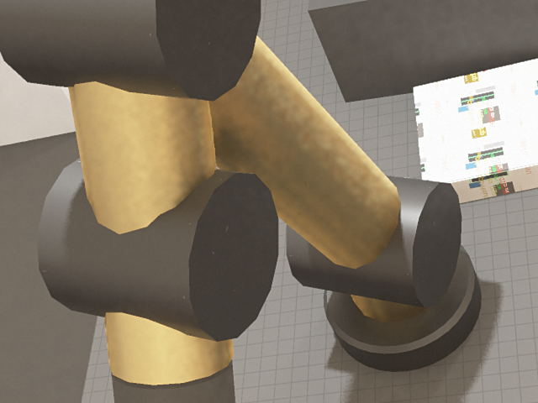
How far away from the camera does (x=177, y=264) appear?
23.80 inches

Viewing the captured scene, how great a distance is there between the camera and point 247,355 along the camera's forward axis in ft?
3.207

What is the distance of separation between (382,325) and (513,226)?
149mm

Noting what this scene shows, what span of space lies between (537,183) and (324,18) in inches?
9.28

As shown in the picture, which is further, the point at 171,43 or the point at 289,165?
the point at 289,165

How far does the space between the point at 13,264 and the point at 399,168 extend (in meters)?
1.254

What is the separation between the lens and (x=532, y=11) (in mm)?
1010

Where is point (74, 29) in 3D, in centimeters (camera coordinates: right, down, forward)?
(-9.1, -8.0, 55.3)

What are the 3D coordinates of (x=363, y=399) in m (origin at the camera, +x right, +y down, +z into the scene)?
(0.073, 0.153, 0.915)

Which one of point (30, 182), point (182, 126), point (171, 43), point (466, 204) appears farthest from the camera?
point (30, 182)

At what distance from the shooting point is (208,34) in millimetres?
565

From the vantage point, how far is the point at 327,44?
1.069 meters

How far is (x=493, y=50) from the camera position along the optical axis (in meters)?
1.051

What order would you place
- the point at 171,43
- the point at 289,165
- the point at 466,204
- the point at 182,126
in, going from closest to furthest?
1. the point at 171,43
2. the point at 182,126
3. the point at 289,165
4. the point at 466,204

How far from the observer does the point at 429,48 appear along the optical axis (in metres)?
1.058

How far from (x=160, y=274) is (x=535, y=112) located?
493 millimetres

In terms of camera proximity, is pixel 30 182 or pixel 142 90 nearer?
pixel 142 90

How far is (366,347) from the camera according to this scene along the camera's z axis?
35.56 inches

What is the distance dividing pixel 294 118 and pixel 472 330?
1.027 ft

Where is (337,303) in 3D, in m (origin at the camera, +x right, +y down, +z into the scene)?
(0.054, 0.081, 0.936)

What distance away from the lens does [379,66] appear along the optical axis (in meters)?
1.083

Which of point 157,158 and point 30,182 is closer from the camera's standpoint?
point 157,158

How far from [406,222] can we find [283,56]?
16.31 inches
